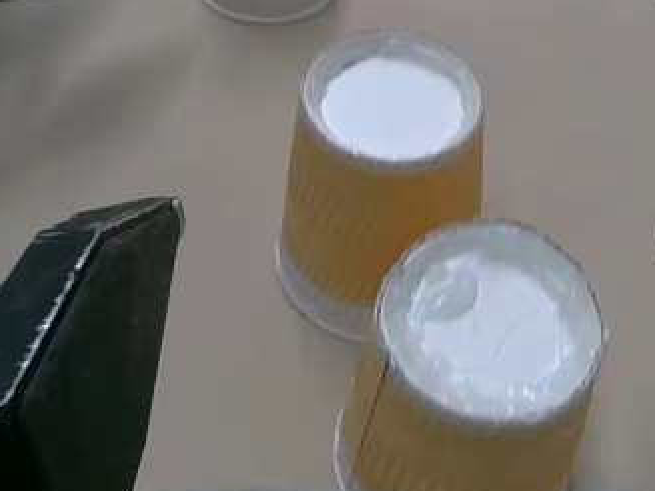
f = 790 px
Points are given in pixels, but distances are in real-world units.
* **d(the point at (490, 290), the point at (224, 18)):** 24 cm.
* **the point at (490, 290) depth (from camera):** 18 cm.
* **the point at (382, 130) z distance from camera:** 21 cm.
